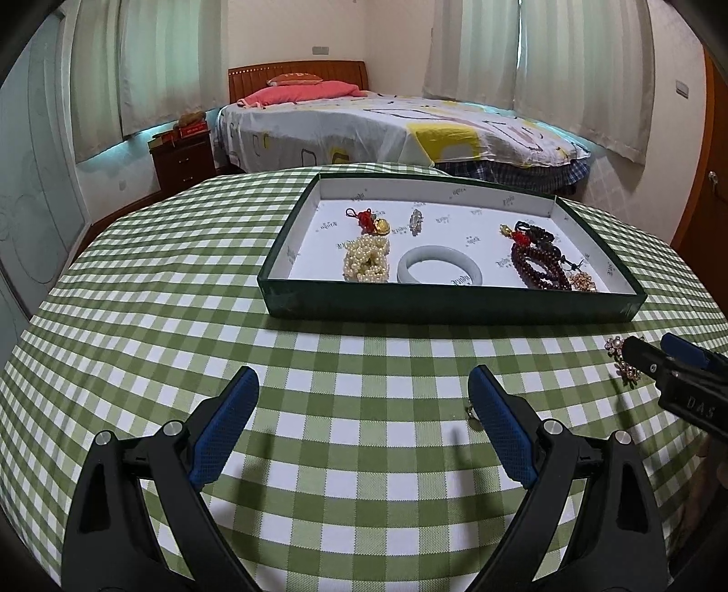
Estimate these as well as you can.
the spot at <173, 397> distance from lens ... 13.6 centimeters
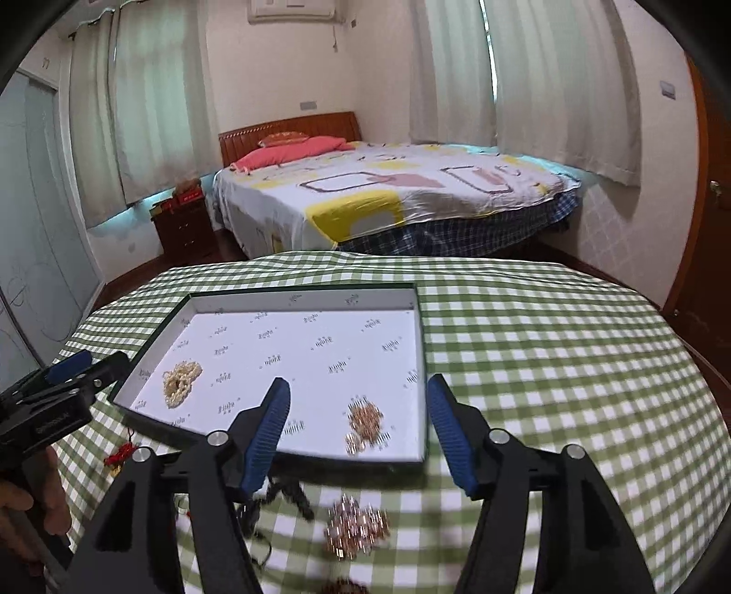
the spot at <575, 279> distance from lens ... 36.6 centimeters
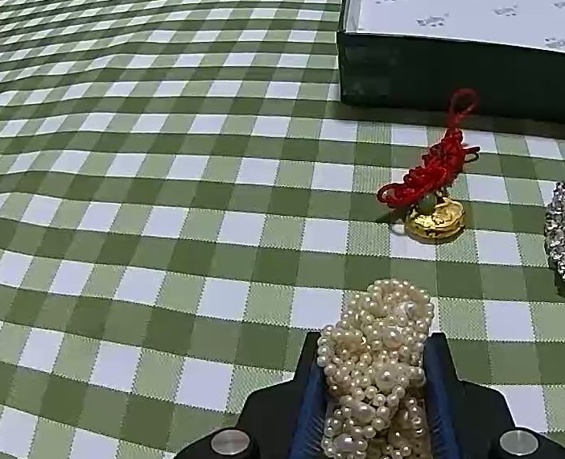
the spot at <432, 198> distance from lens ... 15.8 centimeters
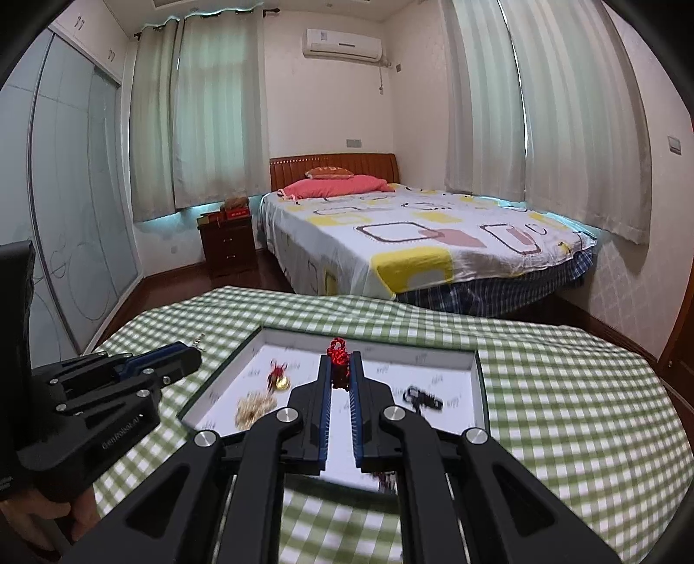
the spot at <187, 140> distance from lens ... 173.9 centimeters
